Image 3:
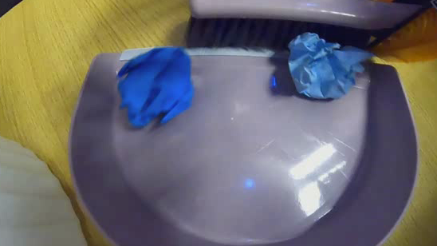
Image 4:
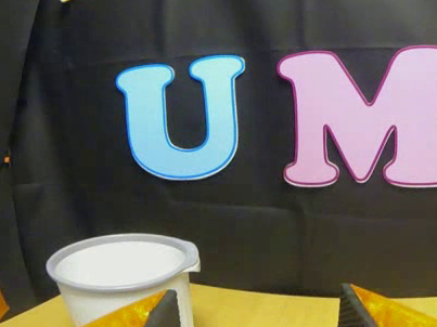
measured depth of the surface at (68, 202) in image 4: 0.99 m.
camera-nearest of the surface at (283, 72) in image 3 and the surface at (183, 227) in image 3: The surface at (183, 227) in image 3.
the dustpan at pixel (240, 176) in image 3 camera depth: 0.15 m.
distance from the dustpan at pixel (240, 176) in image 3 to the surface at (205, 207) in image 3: 0.03 m.
